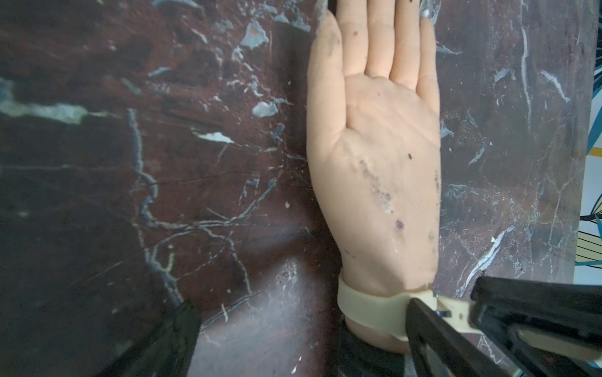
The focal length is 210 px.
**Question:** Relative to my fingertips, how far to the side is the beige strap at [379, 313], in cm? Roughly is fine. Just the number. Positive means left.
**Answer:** -4

